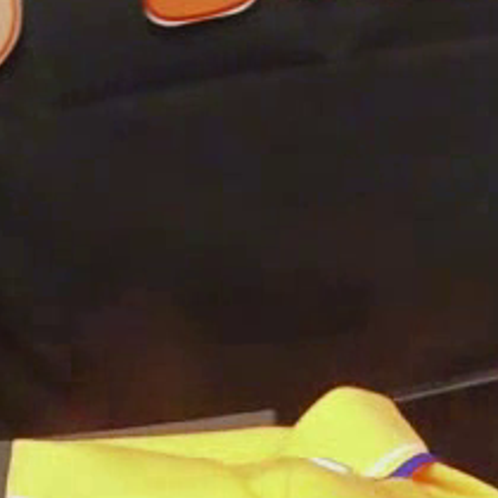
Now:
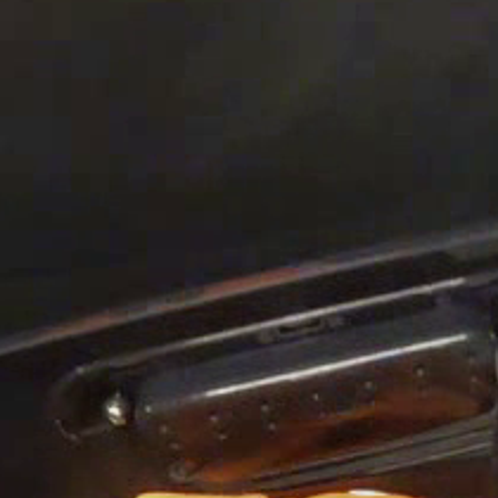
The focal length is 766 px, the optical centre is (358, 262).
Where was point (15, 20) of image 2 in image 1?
[291, 103]
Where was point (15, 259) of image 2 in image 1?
[243, 325]
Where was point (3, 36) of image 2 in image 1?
[277, 117]
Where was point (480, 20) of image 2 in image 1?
out of view
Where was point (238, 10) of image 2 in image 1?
[495, 116]
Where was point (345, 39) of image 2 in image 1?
out of view
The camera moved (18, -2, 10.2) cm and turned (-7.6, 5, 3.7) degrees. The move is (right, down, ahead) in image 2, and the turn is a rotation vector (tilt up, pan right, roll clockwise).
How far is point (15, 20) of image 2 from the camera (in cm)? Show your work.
Match in image 1: (291, 103)
Lens distortion: too large to triangulate
Depth by eye ~ 66.0 cm
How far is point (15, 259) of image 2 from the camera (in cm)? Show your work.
Match in image 1: (243, 325)
Lens distortion: too large to triangulate
Depth by eye ~ 84.3 cm
